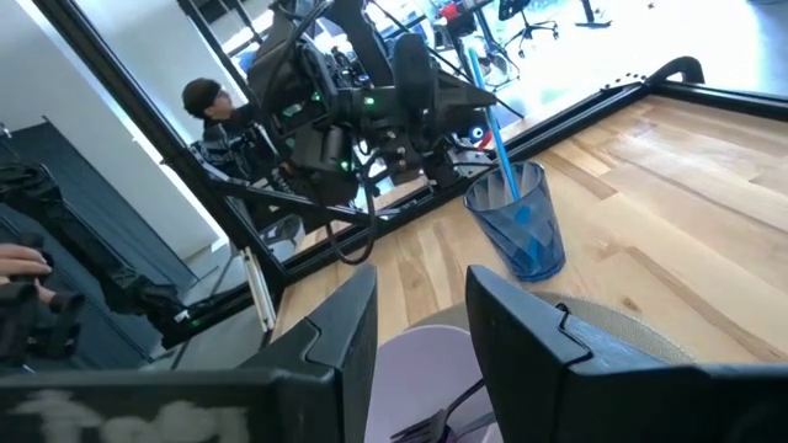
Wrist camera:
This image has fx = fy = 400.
How wide is the blue faceted tumbler, for grasping purposes, in centimeters?
=> 7.2
What depth would a depth sensor at the camera report for the straw, in centimeters?
=> 42.5
I'm curious how long the blue faceted tumbler is. I need it in centimeters.
=> 12.8
Give me the range from the camera to the blue faceted tumbler. I need it in centimeters.
=> 40.6
how far the straw at (x=507, y=176) from the blue faceted tumbler at (x=518, y=223)
I need it in centimeters.
=> 5.3
